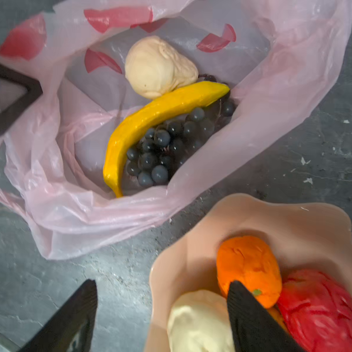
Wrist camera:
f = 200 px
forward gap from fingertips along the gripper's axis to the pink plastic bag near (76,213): 10.8 cm.
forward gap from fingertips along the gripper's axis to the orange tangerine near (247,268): 6.3 cm.
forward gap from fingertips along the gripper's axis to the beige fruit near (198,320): 4.6 cm.
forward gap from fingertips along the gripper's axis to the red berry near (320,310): 4.1 cm.
